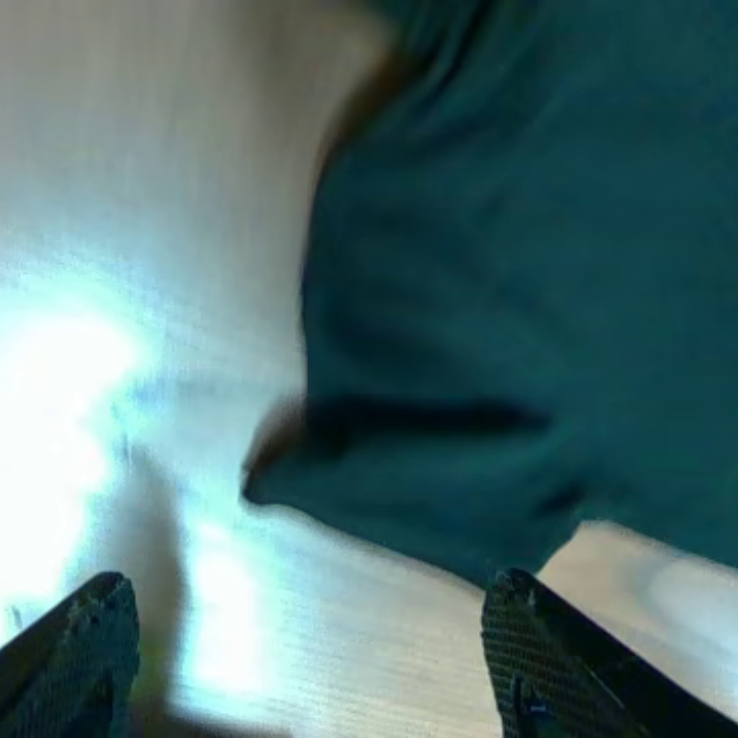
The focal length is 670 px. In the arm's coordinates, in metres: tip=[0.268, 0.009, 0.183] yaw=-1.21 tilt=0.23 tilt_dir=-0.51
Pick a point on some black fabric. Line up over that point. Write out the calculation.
Black fabric: pixel (632, 273)
Spot straight below the gripper: (227, 308)
Gap right in the image: about 0.185 m
Gap up in the image: about 0.012 m
Image right, in the arm's axes = (cos(yaw), sin(yaw)) = (cos(-1.21), sin(-1.21)) = (0.353, -0.936)
Image up, in the arm's axes = (-sin(yaw), cos(yaw)) = (0.936, 0.353)
Move = gap right * image right + gap up * image up = 0.185 * (0.353, -0.936) + 0.012 * (0.936, 0.353) = (0.077, -0.169) m
Goal = tip + move = (0.268, 0.009) + (0.077, -0.169) = (0.345, -0.160) m
Length of the move = sqrt(0.077^2 + (-0.169)^2) = 0.186 m
Lined up to begin with (within 0.02 m)? 0.186 >= 0.02, so no
